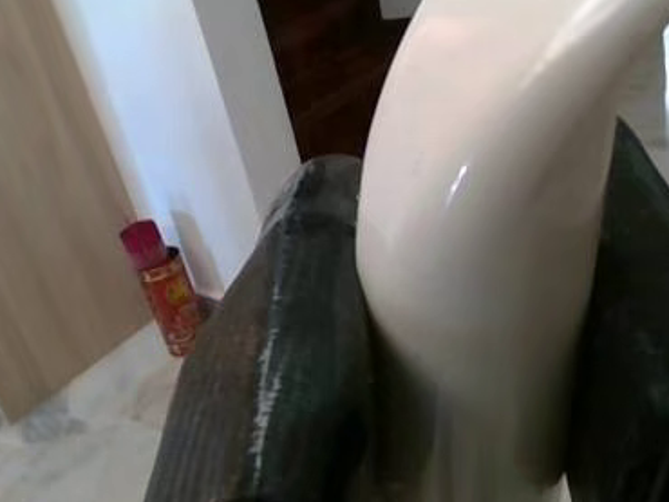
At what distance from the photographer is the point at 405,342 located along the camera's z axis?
6.4 centimetres

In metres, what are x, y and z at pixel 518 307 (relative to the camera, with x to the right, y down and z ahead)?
(0.015, 0.004, 0.060)

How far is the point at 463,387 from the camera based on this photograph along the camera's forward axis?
65 mm

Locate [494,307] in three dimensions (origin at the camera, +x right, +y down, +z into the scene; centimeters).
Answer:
(1.3, 0.4, 6.0)

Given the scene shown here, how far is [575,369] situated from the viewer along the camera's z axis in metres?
0.067

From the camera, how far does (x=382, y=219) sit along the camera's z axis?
0.062m

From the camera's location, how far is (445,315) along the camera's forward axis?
61 mm

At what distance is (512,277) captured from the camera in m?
0.058

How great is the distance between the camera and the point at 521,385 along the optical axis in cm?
6.5

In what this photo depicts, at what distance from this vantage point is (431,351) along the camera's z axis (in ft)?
0.208

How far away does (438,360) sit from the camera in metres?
0.064
